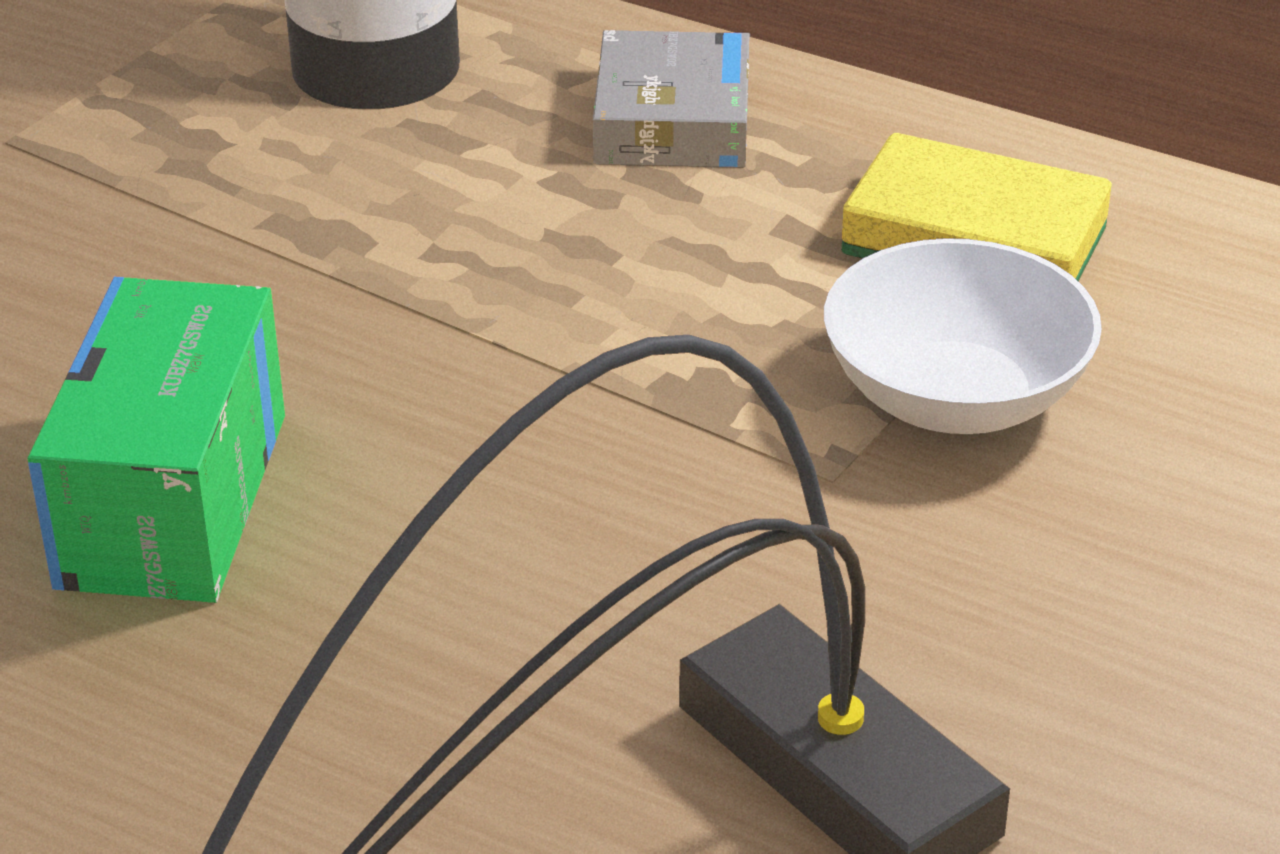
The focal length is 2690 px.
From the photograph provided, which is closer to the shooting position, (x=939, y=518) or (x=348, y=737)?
(x=348, y=737)

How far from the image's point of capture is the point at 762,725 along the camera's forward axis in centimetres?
99.0

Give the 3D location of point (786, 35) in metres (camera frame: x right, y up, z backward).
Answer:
(0.163, 0.434, -2.982)

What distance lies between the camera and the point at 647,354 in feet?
2.86

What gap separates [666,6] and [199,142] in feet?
5.69

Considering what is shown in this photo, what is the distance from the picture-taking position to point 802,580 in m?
1.09

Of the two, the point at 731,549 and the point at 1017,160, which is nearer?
the point at 731,549

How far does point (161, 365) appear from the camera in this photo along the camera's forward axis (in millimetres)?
1092

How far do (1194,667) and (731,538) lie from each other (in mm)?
195

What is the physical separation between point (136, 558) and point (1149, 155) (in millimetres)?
559

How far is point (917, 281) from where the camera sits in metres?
1.21

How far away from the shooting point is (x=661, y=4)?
9.965ft

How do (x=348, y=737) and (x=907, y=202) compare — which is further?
(x=907, y=202)

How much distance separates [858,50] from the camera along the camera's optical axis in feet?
9.70

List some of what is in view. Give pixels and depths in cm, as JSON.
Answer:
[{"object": "box", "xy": [671, 99], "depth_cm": 132.8}, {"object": "sponge", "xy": [974, 203], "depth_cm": 125.5}]

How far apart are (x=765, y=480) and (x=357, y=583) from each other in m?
0.18

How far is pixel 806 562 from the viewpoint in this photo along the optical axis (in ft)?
3.62

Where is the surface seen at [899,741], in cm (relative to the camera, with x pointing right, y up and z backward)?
(9.5, -11.5, -98.1)
